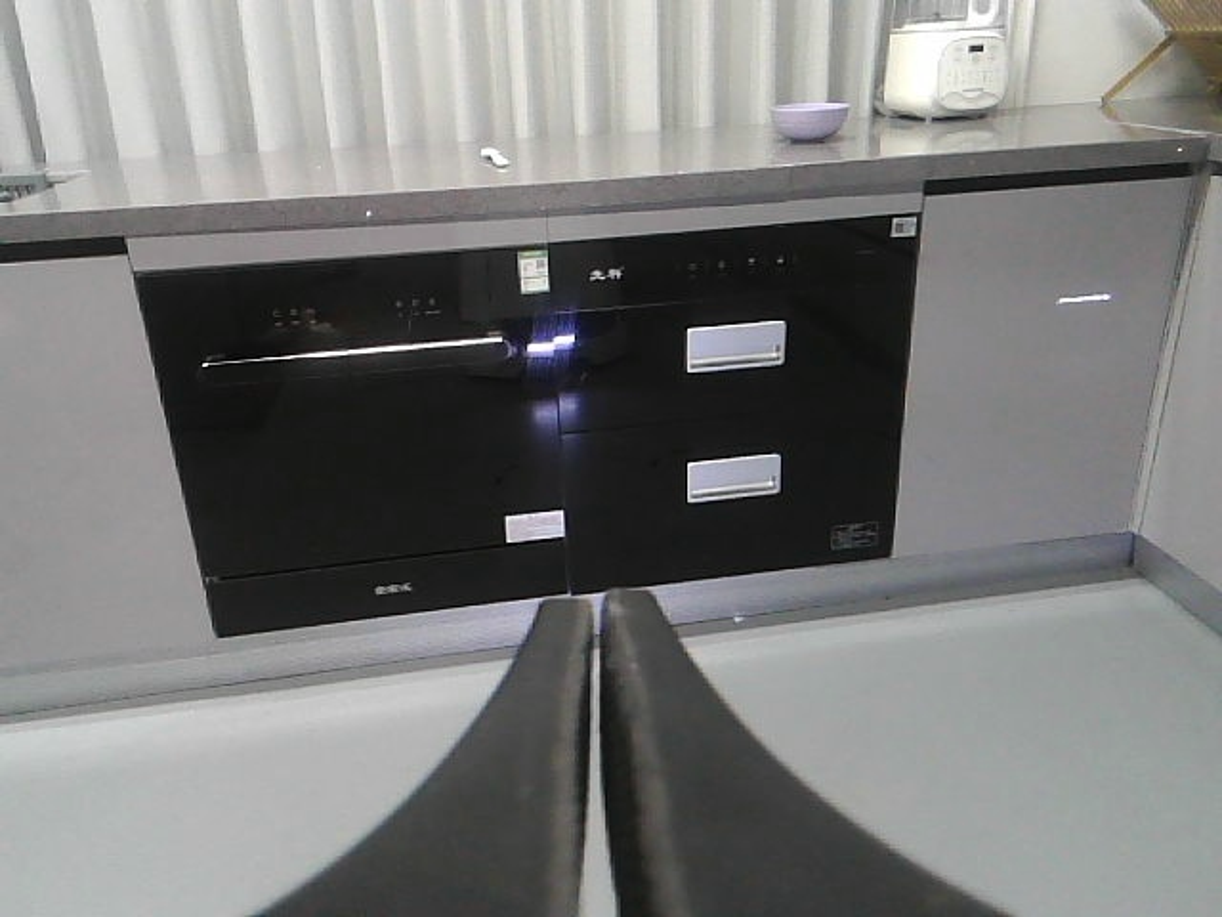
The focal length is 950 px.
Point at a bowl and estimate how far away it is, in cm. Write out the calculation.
Location: (799, 119)
Opposite edges: (774, 123), (845, 120)
Apparent span = sqrt((845 - 774)^2 + (123 - 120)^2) = 71 px
Real span: about 11.5 cm
Depth = focal length * real span / apparent span = 950 * 11.5 / 71 = 153.9 cm
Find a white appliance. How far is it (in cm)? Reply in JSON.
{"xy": [948, 56], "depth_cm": 177.9}
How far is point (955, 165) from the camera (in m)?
1.43
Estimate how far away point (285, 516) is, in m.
1.48
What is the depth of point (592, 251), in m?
1.41
